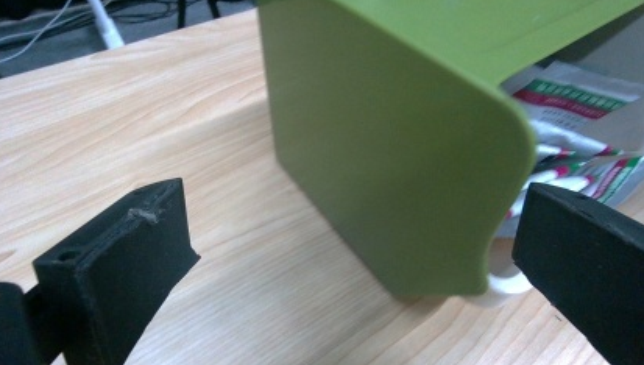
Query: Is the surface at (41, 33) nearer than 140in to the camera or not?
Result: Yep
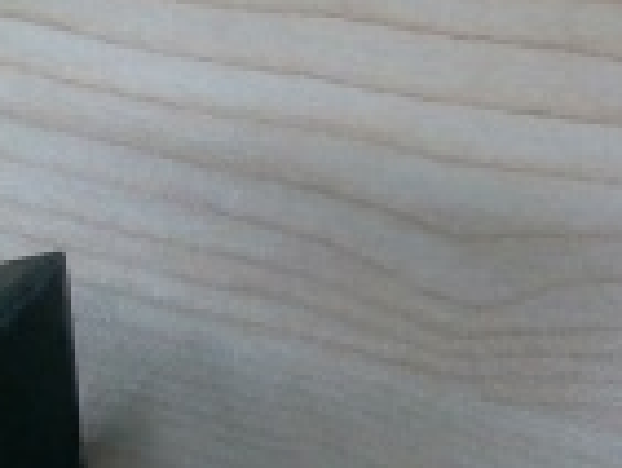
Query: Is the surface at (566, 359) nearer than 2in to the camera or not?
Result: Nope
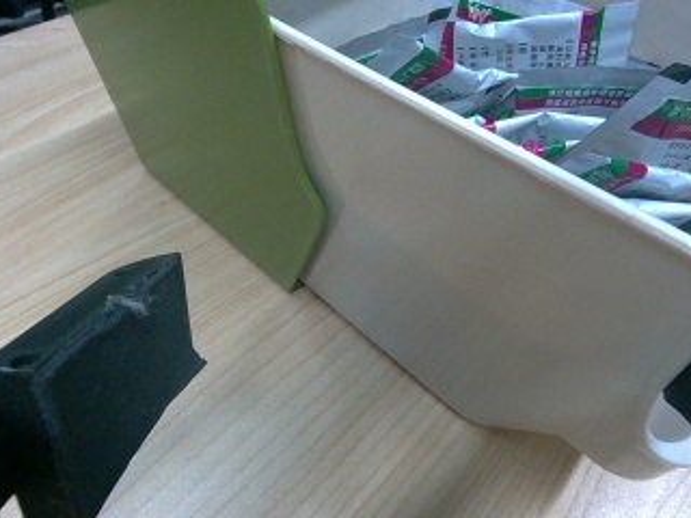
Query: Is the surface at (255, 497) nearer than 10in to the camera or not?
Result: Yep
